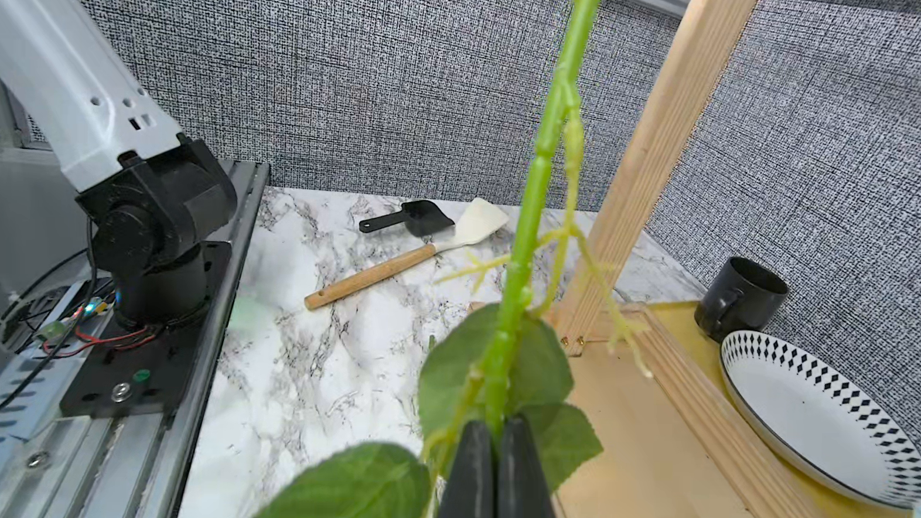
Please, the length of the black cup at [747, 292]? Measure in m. around 0.125 m
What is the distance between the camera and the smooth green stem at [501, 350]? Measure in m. around 0.097 m
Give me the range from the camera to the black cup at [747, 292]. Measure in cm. around 51.7 cm
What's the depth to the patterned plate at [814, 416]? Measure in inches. around 18.6 in
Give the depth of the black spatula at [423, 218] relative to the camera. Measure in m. around 0.599 m
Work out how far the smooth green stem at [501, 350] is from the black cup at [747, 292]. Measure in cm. around 54.0 cm
